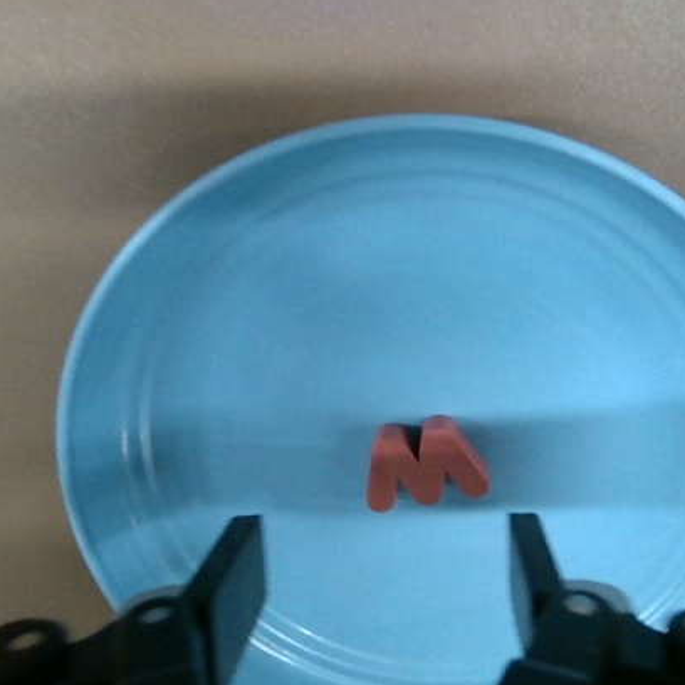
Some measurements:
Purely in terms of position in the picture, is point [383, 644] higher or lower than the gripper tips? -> lower
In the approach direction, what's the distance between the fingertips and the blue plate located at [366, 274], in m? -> approx. 0.014 m
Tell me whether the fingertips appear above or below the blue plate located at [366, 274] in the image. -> below
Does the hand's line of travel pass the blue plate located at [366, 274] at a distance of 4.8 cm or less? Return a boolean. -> false
